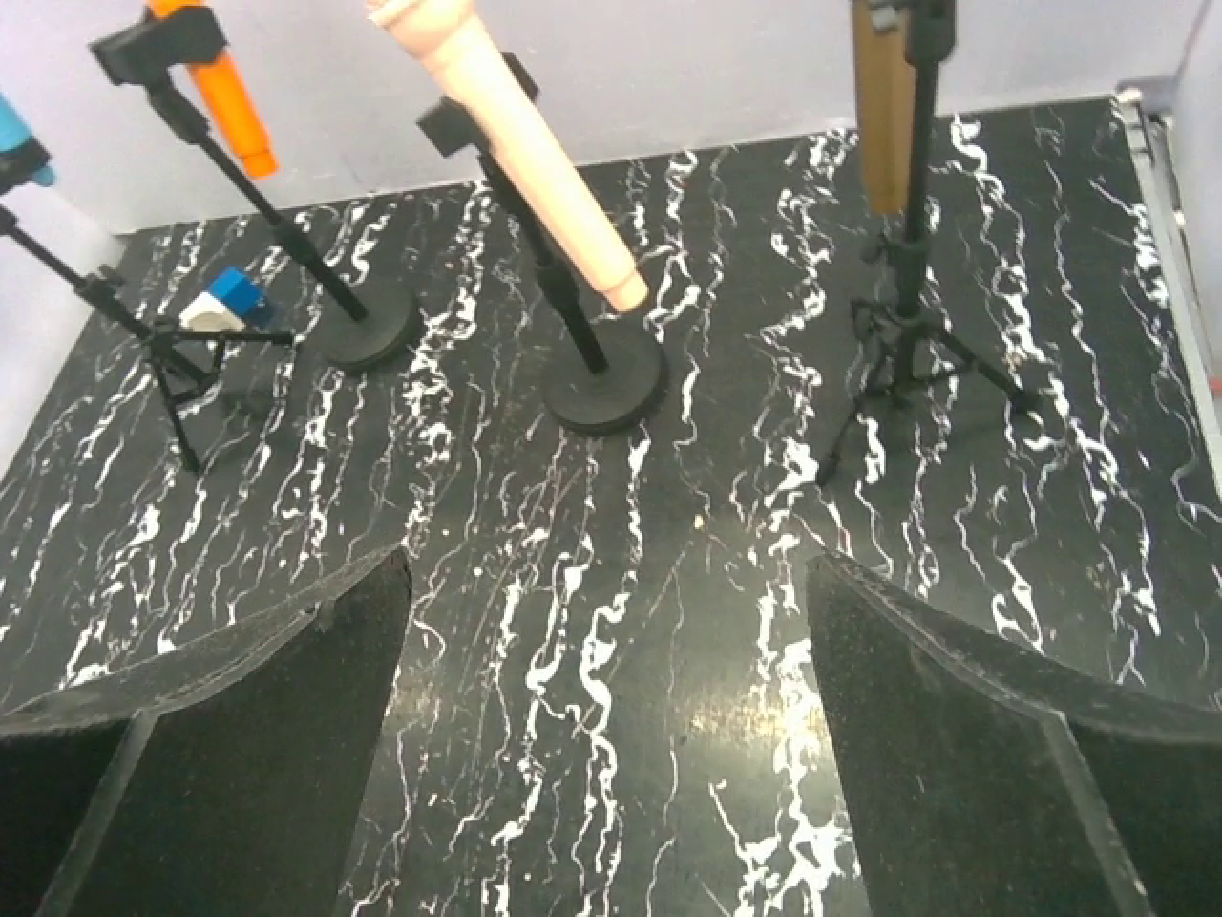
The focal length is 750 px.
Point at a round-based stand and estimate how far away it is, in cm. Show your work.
Pixel: (608, 402)
Edge pixels: (552, 414), (660, 348)
Span in pixels = √((660 - 552)² + (414 - 348)²) = 127 px
Actual span ≈ 10.6 cm
Depth = focal length · actual span / span in pixels = 750 · 10.6 / 127 = 62.6 cm
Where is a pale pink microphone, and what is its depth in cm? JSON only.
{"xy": [443, 33], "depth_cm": 35.2}
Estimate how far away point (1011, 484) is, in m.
0.504
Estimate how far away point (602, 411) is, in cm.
61.6
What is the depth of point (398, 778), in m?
0.529
